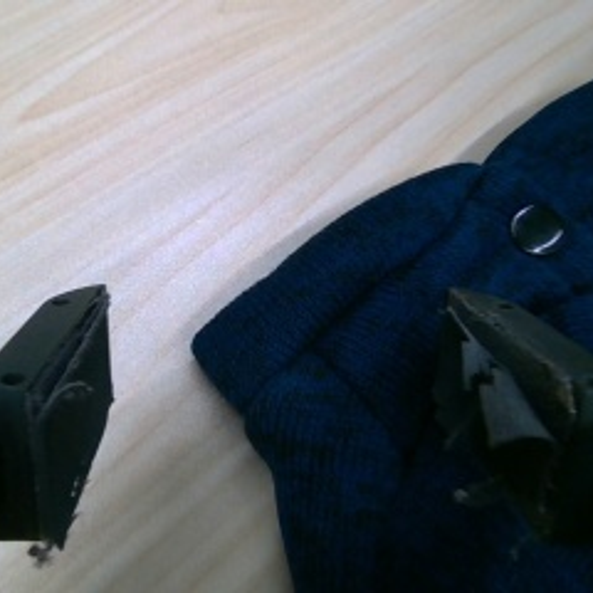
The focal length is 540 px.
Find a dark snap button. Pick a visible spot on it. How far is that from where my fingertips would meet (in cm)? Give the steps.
Where the fingertips would meet: pixel (276, 327), depth ≈ 11.2 cm
Dark snap button: pixel (534, 228), depth ≈ 10.5 cm
Forward = object depth - fingertip depth = 10.5 - 11.2 = -0.7 cm
Right of the fingertips ≈ 5.1 cm
Down from the fingertips ≈ -2.0 cm
Distance = √(forward² + right² + down²) = √((-0.7)² + 5.1² + (-2.0)²) = 5.5 cm
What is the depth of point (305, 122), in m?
0.159
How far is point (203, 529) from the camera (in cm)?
11.8
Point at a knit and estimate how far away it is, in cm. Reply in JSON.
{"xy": [396, 359], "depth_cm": 9.3}
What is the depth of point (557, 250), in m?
0.104
